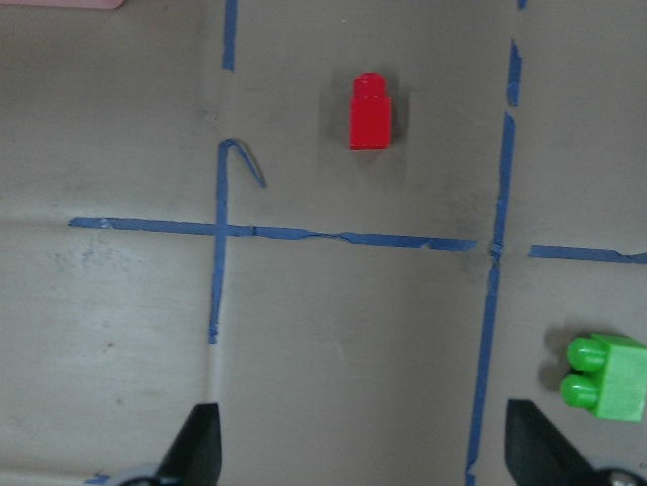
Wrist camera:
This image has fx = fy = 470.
### is the camera less than 17cm away from point [294, 118]
(a) No
(b) Yes
(a)

### is the camera less than 20cm away from point [622, 119]
(a) No
(b) Yes
(a)

### is the camera less than 20cm away from point [61, 205]
(a) No
(b) Yes
(a)

### is the camera less than 70cm away from point [16, 423]
(a) Yes
(b) No
(a)

